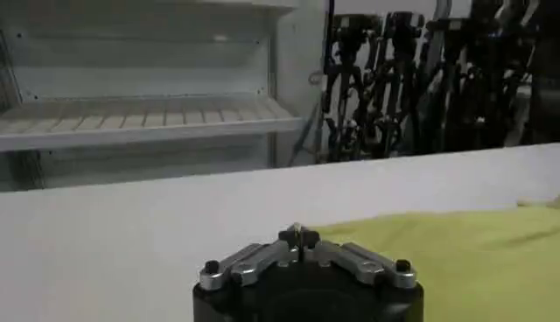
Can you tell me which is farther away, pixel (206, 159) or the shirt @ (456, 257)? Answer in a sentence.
I'd go with pixel (206, 159).

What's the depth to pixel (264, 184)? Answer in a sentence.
Its depth is about 42.5cm.

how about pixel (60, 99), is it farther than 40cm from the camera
Yes

